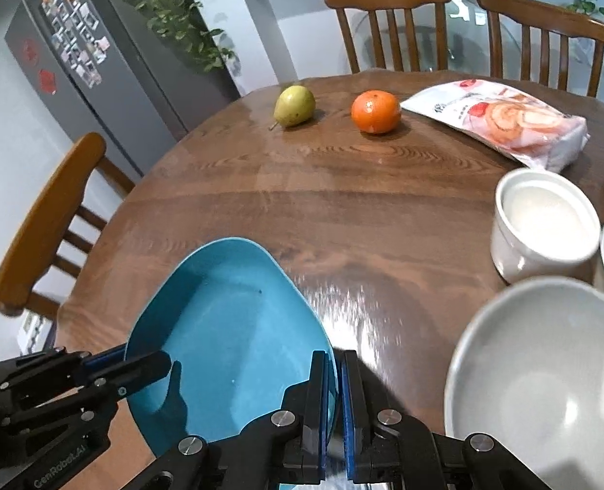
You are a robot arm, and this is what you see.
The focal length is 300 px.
> Find out if the tall straight-sided bowl at (544, 221) is farther than 20 inches from the camera
Return JSON.
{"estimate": false}
> Could you estimate how far the point at (130, 256) is from the camera in inches? Round it. Return JSON.
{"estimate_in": 15}
> Is the wide shallow bowl at (549, 396) nearer than 4 inches to the camera or not? Return JSON.
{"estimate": false}
> Depth reading at the snack packet at (500, 119) in inches? Round it. Return JSON.
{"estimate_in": 10}
> From the camera's point of view, which is nearer: the point at (480, 163) or the pear at (293, 106)? Return JSON.
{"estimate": "point at (480, 163)"}
> What's the z-distance of the point at (531, 299) from the camera in inches? Round it. Return JSON.
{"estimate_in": 6}
> The point at (520, 441) is less than 3 inches from camera, true? Return JSON.
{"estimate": false}
